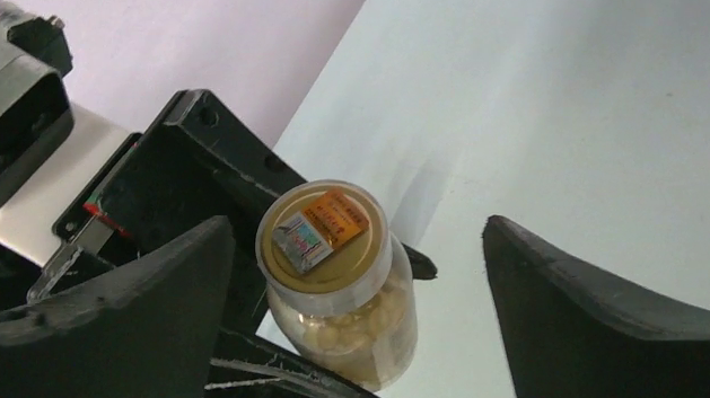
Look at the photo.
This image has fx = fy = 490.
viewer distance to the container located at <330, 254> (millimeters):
139
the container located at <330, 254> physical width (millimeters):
48
